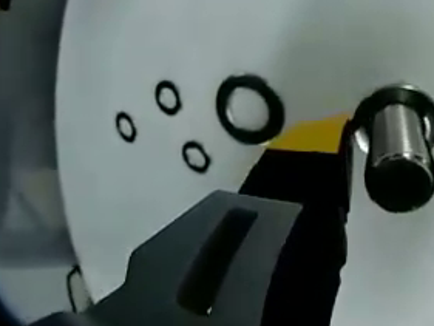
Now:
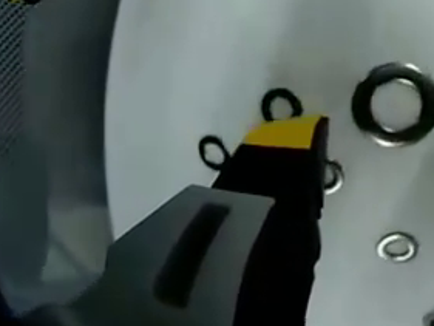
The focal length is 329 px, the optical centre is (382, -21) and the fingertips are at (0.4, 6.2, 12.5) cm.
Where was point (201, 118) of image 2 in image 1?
[148, 98]
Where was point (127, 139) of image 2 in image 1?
[78, 116]
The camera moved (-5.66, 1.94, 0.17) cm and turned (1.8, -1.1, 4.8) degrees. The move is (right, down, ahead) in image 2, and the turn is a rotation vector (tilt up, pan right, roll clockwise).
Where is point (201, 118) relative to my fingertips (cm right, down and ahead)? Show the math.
Same point in image 1: (148, 98)
Lens distortion: too large to triangulate
Depth by eye ≈ 13.2 cm
Right of the camera ≈ -8.8 cm
Down from the camera ≈ 6.7 cm
From the fingertips = (right, down, depth) - fingertips = (-8.8, 6.7, 13.2) - (0.4, 6.2, 12.5) = (-9.2, 0.5, 0.7) cm
Would closing now pinch that exact spot? no
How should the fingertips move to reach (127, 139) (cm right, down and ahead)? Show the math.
Same point in image 1: (78, 116)
Lens distortion: too large to triangulate
Depth by eye ≈ 13.1 cm
Right of the camera ≈ -14.9 cm
Down from the camera ≈ 9.3 cm
From the fingertips = (right, down, depth) - fingertips = (-14.9, 9.3, 13.1) - (0.4, 6.2, 12.5) = (-15.3, 3.1, 0.6) cm
Would closing now pinch that exact spot? no
